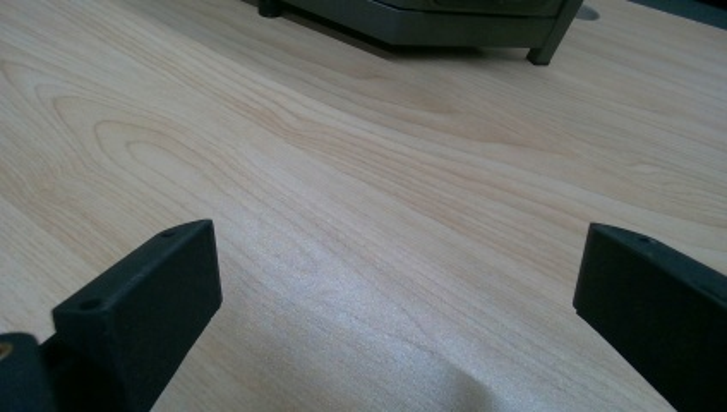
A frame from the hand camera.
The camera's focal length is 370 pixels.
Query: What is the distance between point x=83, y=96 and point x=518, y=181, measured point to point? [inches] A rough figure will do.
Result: About 9 inches, straight-line.
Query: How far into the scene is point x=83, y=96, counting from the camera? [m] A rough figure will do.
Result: Maybe 0.19 metres.
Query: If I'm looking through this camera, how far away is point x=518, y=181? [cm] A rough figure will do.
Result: I'd estimate 17 centimetres.
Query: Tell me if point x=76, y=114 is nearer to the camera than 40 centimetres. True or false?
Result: true
